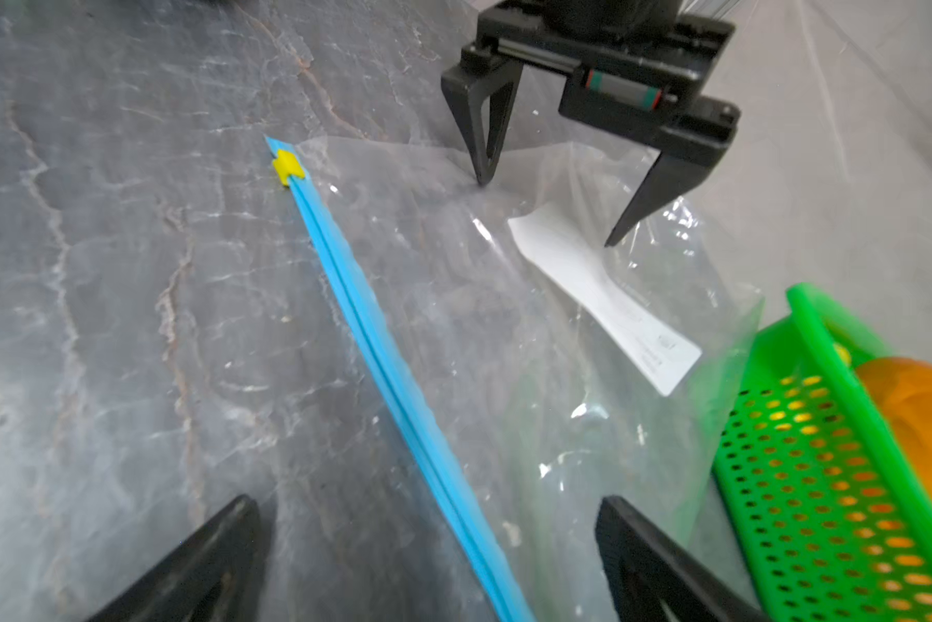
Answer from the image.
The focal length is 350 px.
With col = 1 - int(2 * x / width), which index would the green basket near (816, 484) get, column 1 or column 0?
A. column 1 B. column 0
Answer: B. column 0
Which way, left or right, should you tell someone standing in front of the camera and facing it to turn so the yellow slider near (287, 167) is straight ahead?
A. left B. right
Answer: B. right
